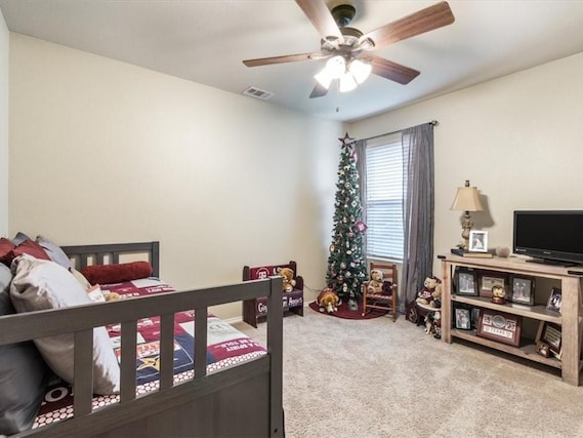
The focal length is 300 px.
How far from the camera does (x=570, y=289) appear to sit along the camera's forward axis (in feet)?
7.17

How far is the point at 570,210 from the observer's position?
2388 millimetres

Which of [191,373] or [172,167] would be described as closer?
[191,373]

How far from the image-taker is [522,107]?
2851 millimetres

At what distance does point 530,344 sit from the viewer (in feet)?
8.48

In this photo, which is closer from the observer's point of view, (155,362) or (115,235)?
(155,362)

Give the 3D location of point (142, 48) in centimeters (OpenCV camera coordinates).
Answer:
(-123, -141, 248)

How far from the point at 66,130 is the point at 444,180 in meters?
3.72

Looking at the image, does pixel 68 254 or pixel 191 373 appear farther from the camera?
pixel 68 254

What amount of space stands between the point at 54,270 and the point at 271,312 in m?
0.82

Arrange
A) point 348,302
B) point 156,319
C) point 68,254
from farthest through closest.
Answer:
point 348,302
point 68,254
point 156,319

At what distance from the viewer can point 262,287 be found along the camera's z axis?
127cm

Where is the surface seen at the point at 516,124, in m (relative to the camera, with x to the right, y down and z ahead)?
(2.13, -0.89, 2.88)

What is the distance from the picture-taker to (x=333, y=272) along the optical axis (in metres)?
3.89

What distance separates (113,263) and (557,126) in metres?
4.08

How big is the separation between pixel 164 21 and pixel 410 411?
3.03 meters

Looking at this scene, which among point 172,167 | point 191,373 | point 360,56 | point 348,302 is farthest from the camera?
point 348,302

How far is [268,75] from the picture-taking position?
292 centimetres

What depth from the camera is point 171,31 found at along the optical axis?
223cm

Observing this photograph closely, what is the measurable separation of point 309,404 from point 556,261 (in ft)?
7.40

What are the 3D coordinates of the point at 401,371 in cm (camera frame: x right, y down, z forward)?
(82, 115, 228)

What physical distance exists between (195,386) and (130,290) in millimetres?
1484

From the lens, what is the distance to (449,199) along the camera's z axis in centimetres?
339
